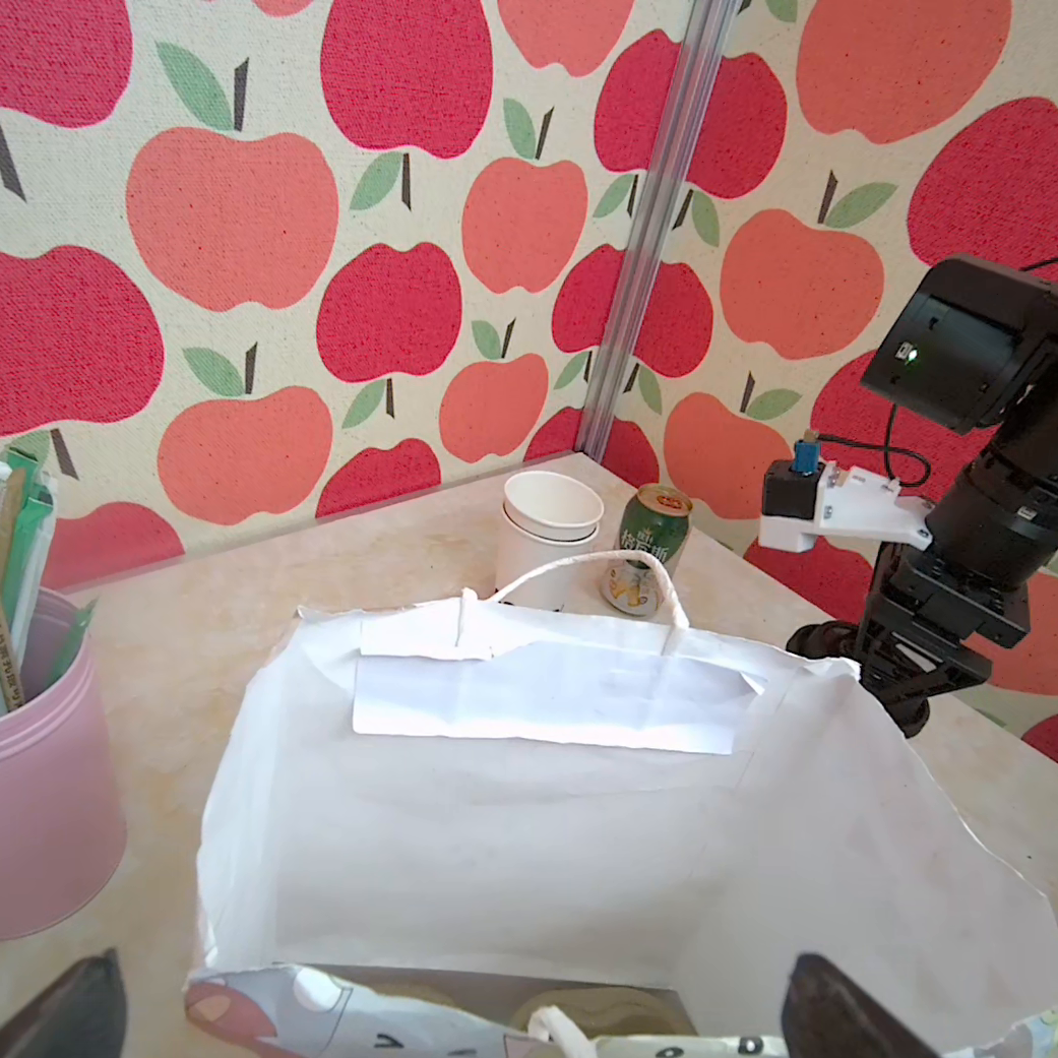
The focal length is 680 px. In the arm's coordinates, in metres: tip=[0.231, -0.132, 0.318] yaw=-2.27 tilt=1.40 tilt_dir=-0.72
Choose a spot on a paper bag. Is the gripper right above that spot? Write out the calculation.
Paper bag: at (428, 827)
Spot straight below the gripper: below the image
Gap right in the image ~ 0.012 m
Gap up in the image ~ 0.136 m
Image right, in the arm's axes = (cos(yaw), sin(yaw)) = (cos(-2.27), sin(-2.27)) = (-0.644, -0.765)
Image up, in the arm's axes = (-sin(yaw), cos(yaw)) = (0.765, -0.644)
Move = gap right * image right + gap up * image up = 0.012 * (-0.644, -0.765) + 0.136 * (0.765, -0.644) = (0.096, -0.097) m
Target = tip + move = (0.231, -0.132) + (0.096, -0.097) = (0.327, -0.229) m
Distance to move = sqrt(0.096**2 + (-0.097)**2) = 0.136 m
Lined up (within 0.02 m)? 0.136 >= 0.02, so no
